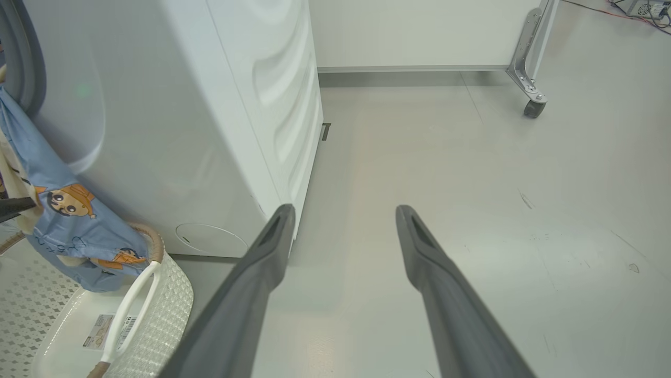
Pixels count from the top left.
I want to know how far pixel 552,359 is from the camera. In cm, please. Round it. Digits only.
34
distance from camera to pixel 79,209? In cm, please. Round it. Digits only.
29
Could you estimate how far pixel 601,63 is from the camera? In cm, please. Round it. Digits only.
88
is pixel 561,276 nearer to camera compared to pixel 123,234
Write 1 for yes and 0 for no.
0
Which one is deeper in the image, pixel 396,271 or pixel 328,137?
pixel 328,137
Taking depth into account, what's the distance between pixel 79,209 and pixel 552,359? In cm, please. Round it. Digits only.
63
